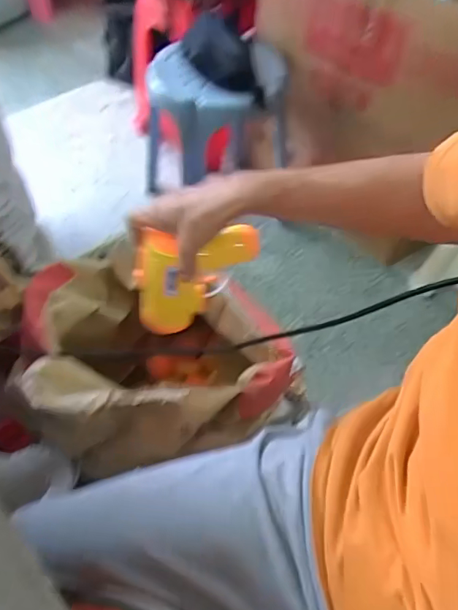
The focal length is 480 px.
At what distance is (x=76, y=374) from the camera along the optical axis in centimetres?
62.5

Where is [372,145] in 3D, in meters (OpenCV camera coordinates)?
(0.406, -0.451, 1.369)

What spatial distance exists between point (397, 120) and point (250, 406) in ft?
3.35

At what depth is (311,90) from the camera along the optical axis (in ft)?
3.97

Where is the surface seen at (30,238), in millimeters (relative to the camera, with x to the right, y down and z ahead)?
(-575, -193, 1381)

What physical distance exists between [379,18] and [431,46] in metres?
0.17

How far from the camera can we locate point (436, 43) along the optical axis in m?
1.11

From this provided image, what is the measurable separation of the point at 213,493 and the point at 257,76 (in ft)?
3.38

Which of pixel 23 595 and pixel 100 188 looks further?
pixel 100 188

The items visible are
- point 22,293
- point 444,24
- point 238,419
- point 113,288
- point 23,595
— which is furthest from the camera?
point 444,24

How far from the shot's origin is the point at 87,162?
1.93 meters

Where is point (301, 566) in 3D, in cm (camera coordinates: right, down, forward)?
(5.6, 20.2, 36.6)

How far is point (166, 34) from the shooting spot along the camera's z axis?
4.558 ft

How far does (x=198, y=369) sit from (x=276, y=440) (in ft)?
1.89

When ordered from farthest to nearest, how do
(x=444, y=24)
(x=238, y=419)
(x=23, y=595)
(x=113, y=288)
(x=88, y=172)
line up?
1. (x=88, y=172)
2. (x=444, y=24)
3. (x=113, y=288)
4. (x=238, y=419)
5. (x=23, y=595)

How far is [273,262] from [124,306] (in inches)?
22.32

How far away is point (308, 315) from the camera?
4.245 ft

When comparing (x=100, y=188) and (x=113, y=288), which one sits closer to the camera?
(x=113, y=288)

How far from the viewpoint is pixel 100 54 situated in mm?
2082

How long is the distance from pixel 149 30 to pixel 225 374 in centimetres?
103.8

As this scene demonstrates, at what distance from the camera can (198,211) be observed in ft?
1.35

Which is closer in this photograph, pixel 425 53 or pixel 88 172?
pixel 425 53

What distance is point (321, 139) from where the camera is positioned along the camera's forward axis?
1340mm
